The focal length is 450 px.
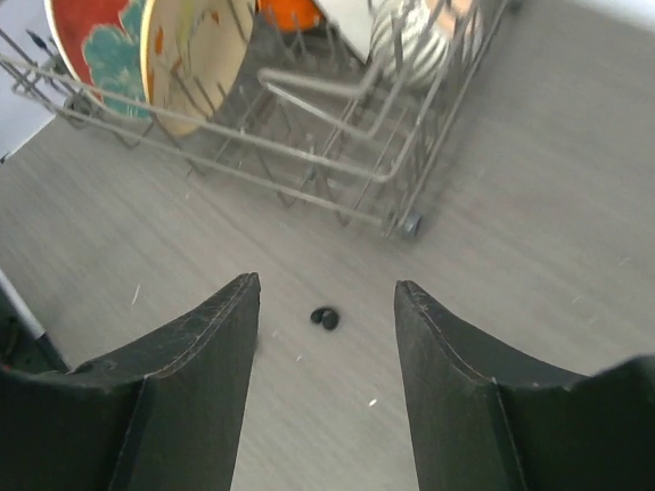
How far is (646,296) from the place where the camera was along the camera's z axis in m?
0.386

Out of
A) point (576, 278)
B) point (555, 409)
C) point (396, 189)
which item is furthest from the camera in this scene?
point (396, 189)

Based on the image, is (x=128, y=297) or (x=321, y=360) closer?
(x=321, y=360)

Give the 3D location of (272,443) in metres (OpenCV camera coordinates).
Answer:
(-0.049, 0.177, 0.400)

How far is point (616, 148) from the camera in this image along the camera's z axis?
0.441 meters

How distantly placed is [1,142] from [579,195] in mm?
777

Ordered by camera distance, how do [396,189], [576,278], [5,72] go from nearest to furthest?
[576,278], [396,189], [5,72]

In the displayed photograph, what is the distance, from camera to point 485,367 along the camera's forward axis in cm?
7.7

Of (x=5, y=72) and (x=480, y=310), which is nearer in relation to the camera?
(x=480, y=310)

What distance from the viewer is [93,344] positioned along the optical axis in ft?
1.557

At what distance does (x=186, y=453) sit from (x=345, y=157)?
437mm

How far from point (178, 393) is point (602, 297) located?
41.6 cm

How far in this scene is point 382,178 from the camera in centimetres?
29.2

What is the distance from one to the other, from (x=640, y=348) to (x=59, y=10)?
56.4 cm

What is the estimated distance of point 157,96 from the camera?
39.8 centimetres

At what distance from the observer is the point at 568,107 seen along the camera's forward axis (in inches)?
18.43

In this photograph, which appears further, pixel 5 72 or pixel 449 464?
pixel 5 72

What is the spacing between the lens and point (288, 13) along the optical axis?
0.507 m

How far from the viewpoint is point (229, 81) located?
517 millimetres

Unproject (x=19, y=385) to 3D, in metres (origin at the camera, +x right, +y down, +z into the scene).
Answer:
(-0.028, 0.013, 0.041)

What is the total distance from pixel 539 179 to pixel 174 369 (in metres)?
0.449

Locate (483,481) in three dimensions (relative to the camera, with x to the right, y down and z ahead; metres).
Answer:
(0.024, 0.037, 0.069)

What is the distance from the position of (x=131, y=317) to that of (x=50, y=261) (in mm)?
141
